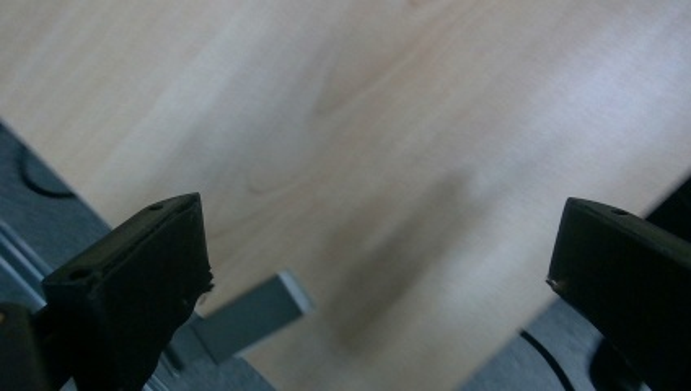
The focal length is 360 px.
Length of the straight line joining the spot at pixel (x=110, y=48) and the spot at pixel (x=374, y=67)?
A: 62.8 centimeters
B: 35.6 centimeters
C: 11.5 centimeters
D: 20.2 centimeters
C

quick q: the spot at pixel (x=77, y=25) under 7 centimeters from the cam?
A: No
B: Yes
A

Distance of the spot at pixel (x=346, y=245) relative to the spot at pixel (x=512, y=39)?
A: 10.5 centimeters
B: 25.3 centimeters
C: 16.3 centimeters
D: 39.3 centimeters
A

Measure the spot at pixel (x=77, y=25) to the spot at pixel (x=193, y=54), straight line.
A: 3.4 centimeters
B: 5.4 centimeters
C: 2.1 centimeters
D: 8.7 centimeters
B

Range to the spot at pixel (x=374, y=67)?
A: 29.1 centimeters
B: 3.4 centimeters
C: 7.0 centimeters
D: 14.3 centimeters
D

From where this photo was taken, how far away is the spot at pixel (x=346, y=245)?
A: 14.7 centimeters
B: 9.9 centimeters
A

